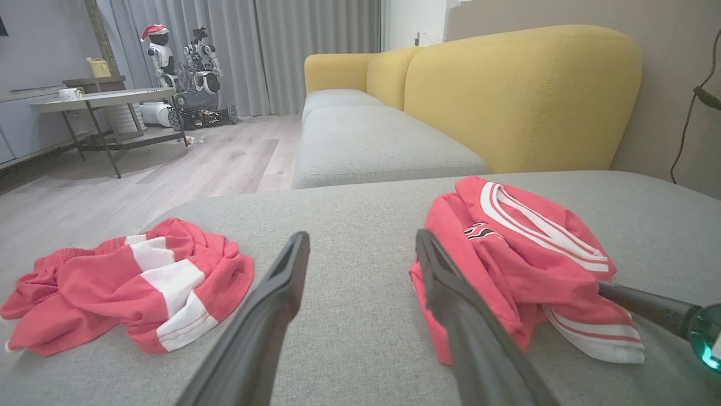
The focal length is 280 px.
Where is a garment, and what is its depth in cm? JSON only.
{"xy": [534, 268], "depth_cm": 20.9}
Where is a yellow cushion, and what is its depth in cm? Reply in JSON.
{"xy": [389, 64], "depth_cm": 188.6}
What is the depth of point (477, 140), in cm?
90.6
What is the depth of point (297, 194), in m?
0.505
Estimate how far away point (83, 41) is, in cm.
238.2
